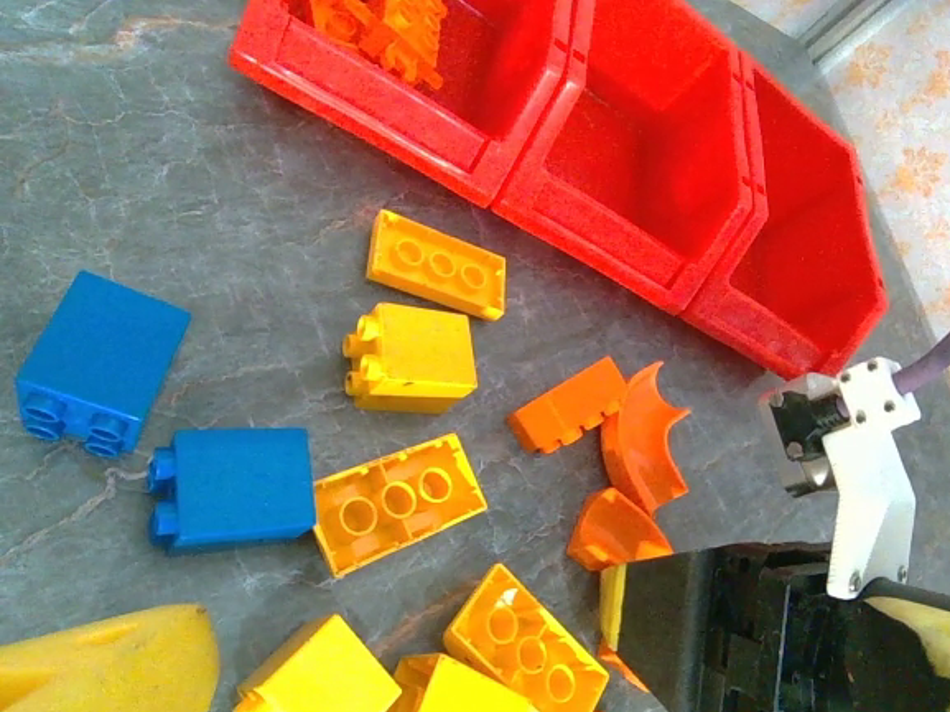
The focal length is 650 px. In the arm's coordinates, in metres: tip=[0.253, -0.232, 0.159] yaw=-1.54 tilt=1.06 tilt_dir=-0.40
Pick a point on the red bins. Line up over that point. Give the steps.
Red bins: pixel (412, 122)
Going straight down, the gripper lands at: (284, 675)
Offset right in the image ≈ 0.016 m
Offset up in the image ≈ 0.217 m
Image right, in the arm's axes = (cos(yaw), sin(yaw)) = (cos(-1.54), sin(-1.54)) = (0.031, -1.000)
Image up, in the arm's axes = (-sin(yaw), cos(yaw)) = (1.000, 0.031)
Move = offset right × image right + offset up × image up = 0.016 × (0.031, -1.000) + 0.217 × (1.000, 0.031) = (0.217, -0.009) m
Goal = tip + move = (0.253, -0.232) + (0.217, -0.009) = (0.470, -0.241) m
Length of the move = √(0.217² + (-0.009)²) = 0.217 m
Lined up before the move (within 0.02 m)? 0.217 ≥ 0.02, so no
